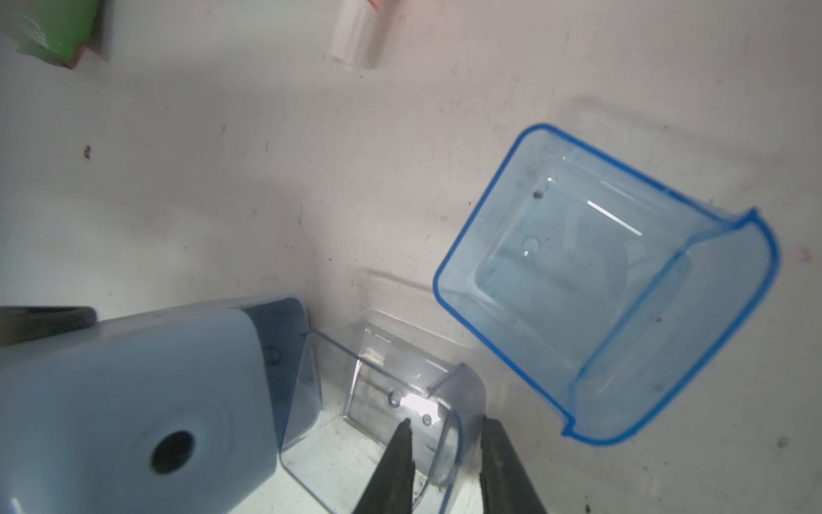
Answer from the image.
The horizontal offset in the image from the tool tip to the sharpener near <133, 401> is 82 millimeters left.
